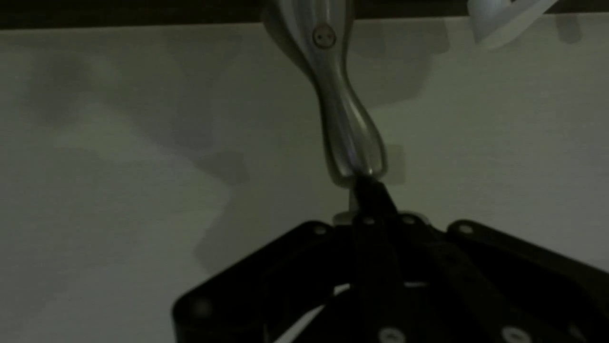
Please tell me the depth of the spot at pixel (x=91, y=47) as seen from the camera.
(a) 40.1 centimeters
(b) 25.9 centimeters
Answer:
(b) 25.9 centimeters
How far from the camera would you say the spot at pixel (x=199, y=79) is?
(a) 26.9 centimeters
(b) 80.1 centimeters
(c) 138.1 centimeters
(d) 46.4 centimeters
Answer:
(a) 26.9 centimeters
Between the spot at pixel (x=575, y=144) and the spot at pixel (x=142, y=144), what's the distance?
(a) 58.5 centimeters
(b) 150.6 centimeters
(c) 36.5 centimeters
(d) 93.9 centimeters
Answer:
(c) 36.5 centimeters
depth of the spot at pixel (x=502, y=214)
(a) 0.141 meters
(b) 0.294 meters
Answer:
(b) 0.294 meters
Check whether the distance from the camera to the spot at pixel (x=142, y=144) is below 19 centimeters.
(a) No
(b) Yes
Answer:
(a) No
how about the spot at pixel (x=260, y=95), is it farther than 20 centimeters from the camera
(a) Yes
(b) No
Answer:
(a) Yes
